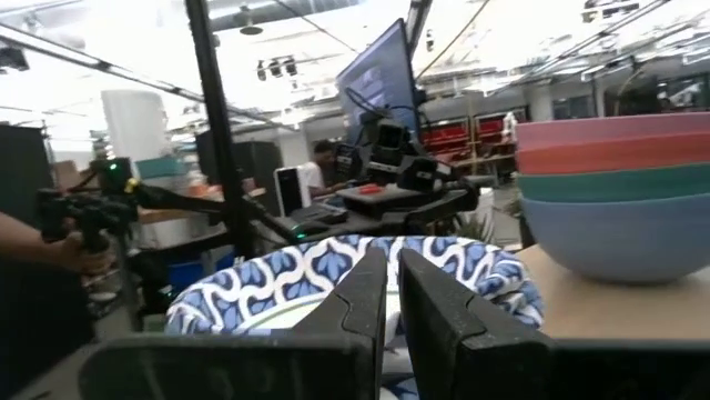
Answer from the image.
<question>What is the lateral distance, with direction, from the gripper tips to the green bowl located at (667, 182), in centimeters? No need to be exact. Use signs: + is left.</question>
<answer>-18</answer>
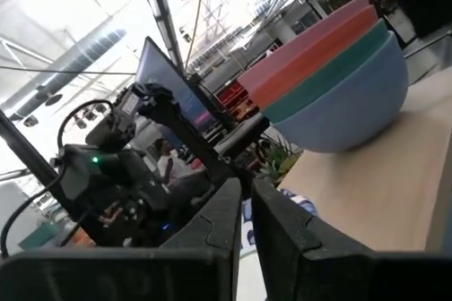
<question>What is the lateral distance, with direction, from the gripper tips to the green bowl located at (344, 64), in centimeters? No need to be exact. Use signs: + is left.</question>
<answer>-9</answer>
